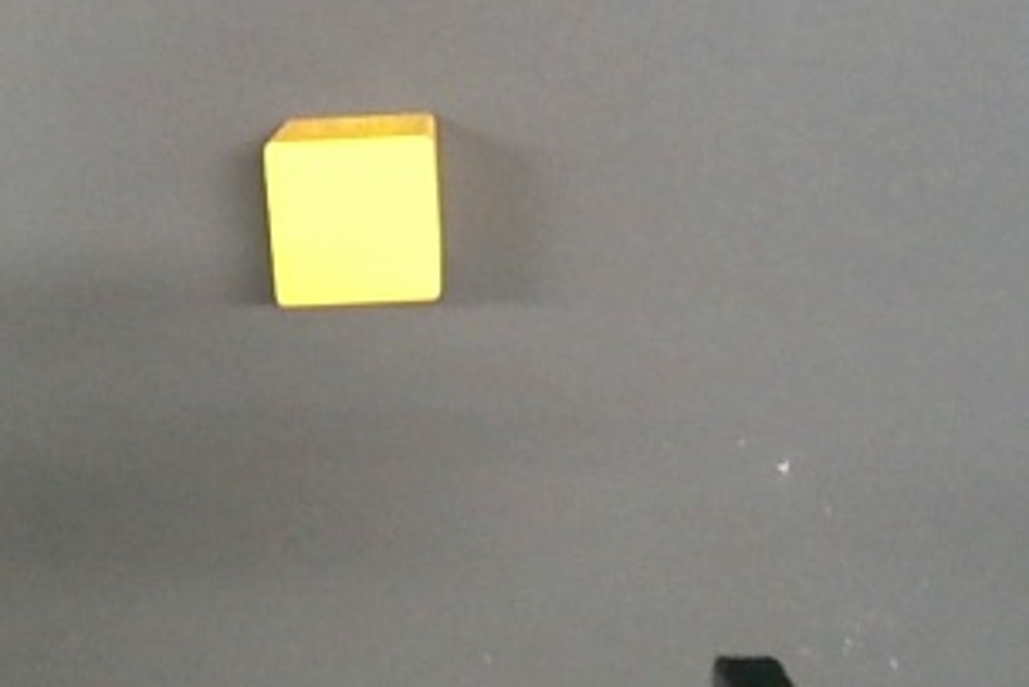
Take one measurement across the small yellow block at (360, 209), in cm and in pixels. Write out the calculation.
Physical span ≈ 4.8 cm
Edge pixels: (270, 214), (439, 206)
Span in pixels = sqrt((439 - 270)^2 + (214 - 206)^2) = 169 px
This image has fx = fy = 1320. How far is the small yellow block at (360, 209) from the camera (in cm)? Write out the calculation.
Depth = focal length * physical span / span in pixels = 1320 * 4.8 / 169 = 37.5 cm
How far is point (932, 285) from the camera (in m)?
0.430
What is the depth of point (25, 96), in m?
0.426
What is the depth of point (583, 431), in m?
0.443
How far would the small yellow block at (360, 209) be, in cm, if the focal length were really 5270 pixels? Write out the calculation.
Depth = focal length * physical span / span in pixels = 5270 * 4.8 / 169 = 149.7 cm
